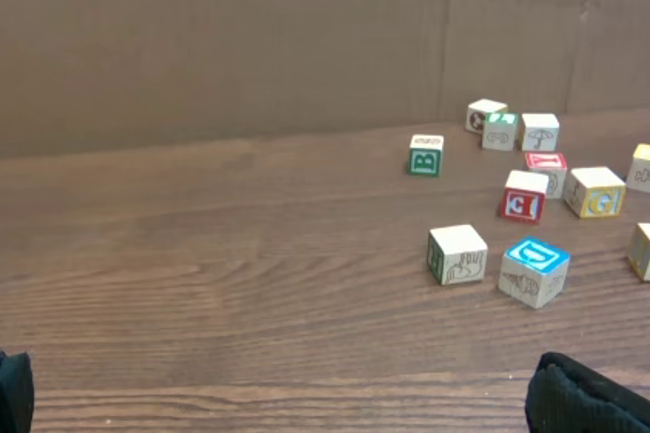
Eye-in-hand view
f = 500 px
Which one, the plain cream cube at (541, 125) or the green-faced cube at (428, 142), is not the rightmost of the two? The green-faced cube.
Suppose each object is pasted where the other one was. Is the blue-faced cube at (533, 261) now to the right or left of the green-faced cube at (428, 142)? Left.
Under the rule 'ignore the blue-faced cube at (533, 261) unless it is the nearer of it and the plain cream cube at (541, 125) to the lens', is the blue-faced cube at (533, 261) ignored? No.
Hooking the red-lettered cube at (524, 201) and towing it rightward across the picture would take it which way, toward the centre or away from the centre? Away from the centre.
In image coordinates where y increases downward, which object has the bigger y value: the plain cream cube at (541, 125) or the red-lettered cube at (524, 201)? The red-lettered cube.
To centre the blue-faced cube at (533, 261) by trimming the frame, which side should I trim, right or left? Left.
